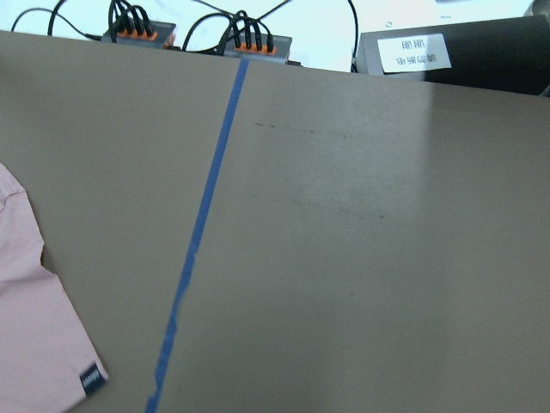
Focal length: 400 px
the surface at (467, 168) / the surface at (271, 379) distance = 27.5 centimeters
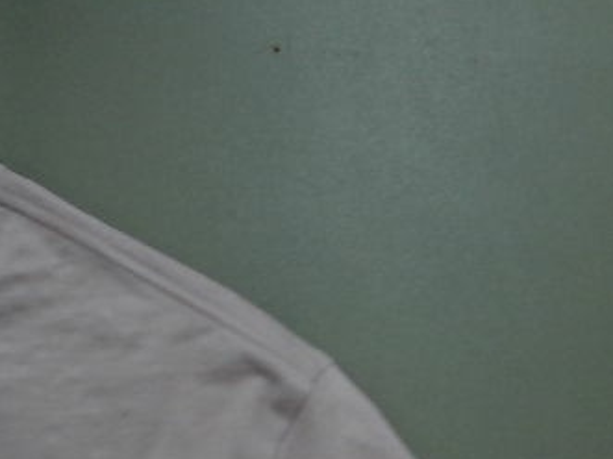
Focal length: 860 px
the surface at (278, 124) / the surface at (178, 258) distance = 6.3 centimeters
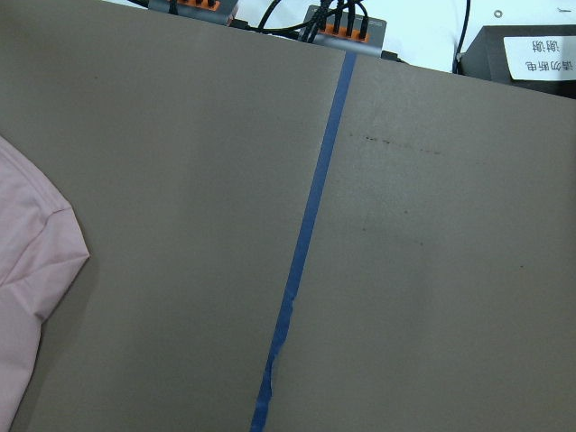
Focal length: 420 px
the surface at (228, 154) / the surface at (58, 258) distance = 16.0 centimeters
